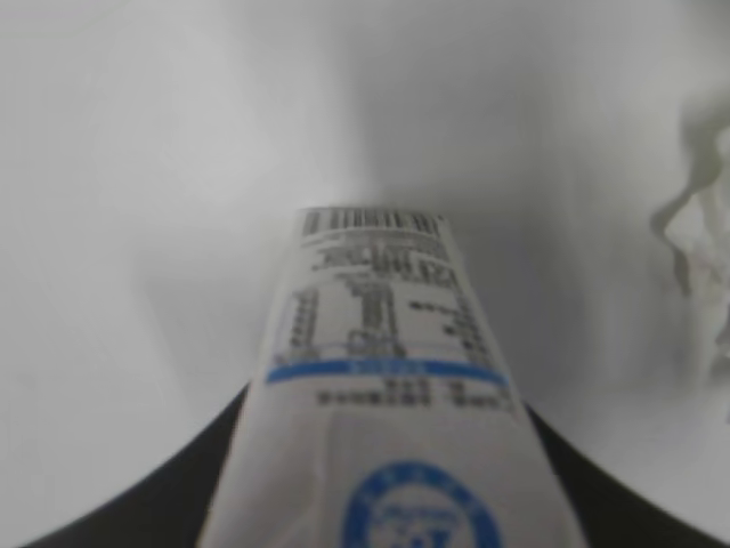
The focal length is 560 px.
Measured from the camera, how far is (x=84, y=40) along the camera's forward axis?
12.7 centimetres

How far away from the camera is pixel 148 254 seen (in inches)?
5.80

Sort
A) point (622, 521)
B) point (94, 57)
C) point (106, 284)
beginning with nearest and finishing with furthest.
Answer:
point (622, 521), point (94, 57), point (106, 284)

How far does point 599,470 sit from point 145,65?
122 millimetres

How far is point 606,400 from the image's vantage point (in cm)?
16.5

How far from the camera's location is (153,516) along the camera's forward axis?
6.7cm

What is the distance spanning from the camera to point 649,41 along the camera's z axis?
0.126 meters

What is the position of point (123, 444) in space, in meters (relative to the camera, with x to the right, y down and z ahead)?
(-0.075, 0.057, 0.173)

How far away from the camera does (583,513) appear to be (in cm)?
6.8

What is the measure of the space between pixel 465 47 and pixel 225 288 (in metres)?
0.086

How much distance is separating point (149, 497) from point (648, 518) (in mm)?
61

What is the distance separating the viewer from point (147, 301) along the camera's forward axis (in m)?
0.153

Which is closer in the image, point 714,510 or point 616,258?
point 616,258

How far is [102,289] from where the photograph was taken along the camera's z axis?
152 millimetres

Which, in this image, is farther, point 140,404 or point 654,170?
point 140,404

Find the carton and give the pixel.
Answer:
(382, 343)

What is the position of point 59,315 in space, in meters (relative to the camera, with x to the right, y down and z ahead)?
(-0.085, 0.016, 0.155)
